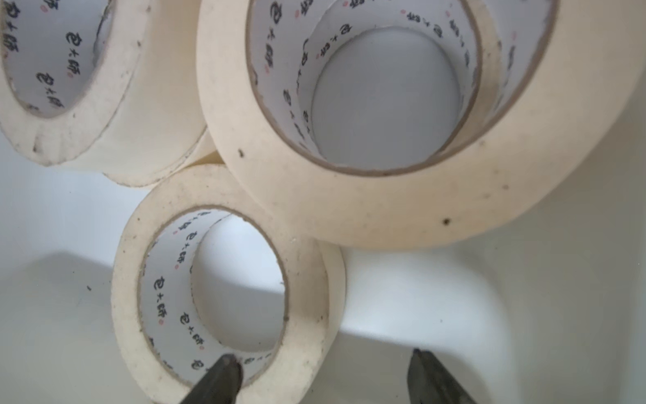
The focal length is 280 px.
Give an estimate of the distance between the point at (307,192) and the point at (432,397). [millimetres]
65
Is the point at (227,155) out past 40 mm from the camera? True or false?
true
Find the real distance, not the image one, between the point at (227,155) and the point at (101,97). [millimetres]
56
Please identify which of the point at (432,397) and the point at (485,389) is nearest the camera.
point at (432,397)
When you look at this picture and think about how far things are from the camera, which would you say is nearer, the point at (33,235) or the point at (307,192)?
point at (307,192)
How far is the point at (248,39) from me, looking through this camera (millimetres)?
85
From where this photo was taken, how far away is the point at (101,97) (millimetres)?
100
